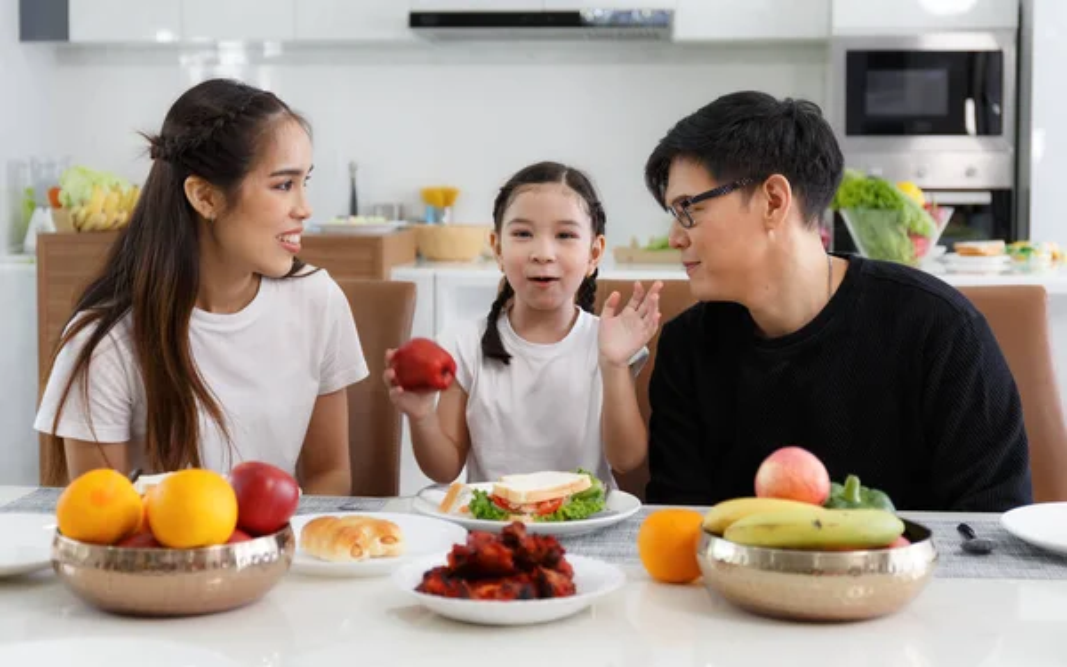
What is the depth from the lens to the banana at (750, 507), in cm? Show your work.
Edge pixels: (706, 531), (806, 503)
Physical size parallel to the image plane ≈ 9.1 cm
Apparent size = √((806 - 706)² + (531 - 503)²) = 104 px
Focal length ≈ 1350 px
Distance = focal length × physical size / apparent size = 1350 × 9.1 / 104 = 118.1 cm
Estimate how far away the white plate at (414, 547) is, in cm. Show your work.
Edge pixels: (296, 541), (464, 541)
Physical size parallel to the image plane ≈ 17.6 cm
Apparent size = 464 - 296 = 168 px
Distance = focal length × physical size / apparent size = 1350 × 17.6 / 168 = 141.4 cm
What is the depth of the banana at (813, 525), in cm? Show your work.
Edge pixels: (729, 525), (904, 532)
Physical size parallel to the image plane ≈ 14.6 cm
Apparent size = √((904 - 729)² + (532 - 525)²) = 175 px
Distance = focal length × physical size / apparent size = 1350 × 14.6 / 175 = 112.6 cm
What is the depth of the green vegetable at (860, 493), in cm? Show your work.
Edge pixels: (824, 503), (895, 507)
Physical size parallel to the image plane ≈ 6.4 cm
Apparent size = √((895 - 824)² + (507 - 503)²) = 71 px
Distance = focal length × physical size / apparent size = 1350 × 6.4 / 71 = 121.7 cm
